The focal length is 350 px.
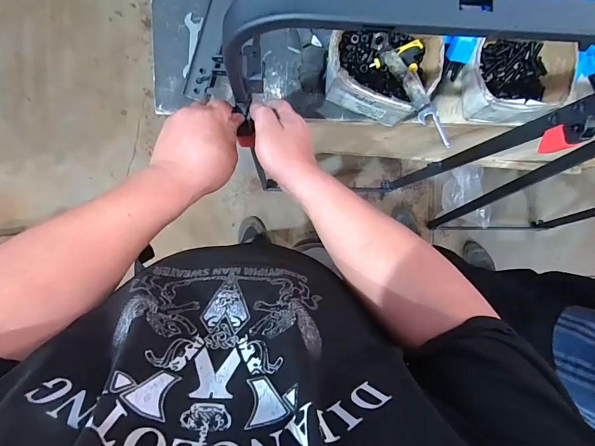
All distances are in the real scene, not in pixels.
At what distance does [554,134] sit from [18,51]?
1.64 metres

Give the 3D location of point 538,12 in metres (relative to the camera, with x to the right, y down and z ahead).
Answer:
(0.197, -0.172, 0.282)

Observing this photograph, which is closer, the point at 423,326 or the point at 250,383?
the point at 250,383

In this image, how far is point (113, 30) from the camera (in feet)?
4.29

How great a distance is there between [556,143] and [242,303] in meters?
0.55

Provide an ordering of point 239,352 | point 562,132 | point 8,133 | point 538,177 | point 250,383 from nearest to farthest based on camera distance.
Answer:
1. point 250,383
2. point 239,352
3. point 562,132
4. point 538,177
5. point 8,133

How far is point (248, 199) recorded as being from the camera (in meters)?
1.36

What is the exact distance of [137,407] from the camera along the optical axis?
0.664 feet

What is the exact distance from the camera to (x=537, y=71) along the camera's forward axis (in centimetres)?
61.1

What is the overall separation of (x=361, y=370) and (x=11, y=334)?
0.27 m

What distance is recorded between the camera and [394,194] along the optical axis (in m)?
1.43

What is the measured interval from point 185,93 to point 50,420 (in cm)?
49.4

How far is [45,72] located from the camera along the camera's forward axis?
50.89 inches

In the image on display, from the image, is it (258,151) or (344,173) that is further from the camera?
(344,173)

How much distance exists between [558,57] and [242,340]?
69.8cm

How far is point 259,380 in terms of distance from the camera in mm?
238

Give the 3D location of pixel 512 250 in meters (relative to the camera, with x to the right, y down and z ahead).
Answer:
(0.939, 0.121, 1.491)

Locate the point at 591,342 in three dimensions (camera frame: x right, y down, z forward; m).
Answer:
(0.512, 0.209, 0.586)

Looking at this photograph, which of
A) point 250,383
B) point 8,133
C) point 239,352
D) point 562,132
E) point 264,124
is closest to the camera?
point 250,383

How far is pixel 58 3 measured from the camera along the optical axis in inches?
50.76

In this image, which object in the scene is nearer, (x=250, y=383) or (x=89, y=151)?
(x=250, y=383)

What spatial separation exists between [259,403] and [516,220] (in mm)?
1606

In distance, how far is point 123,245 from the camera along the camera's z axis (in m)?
0.34
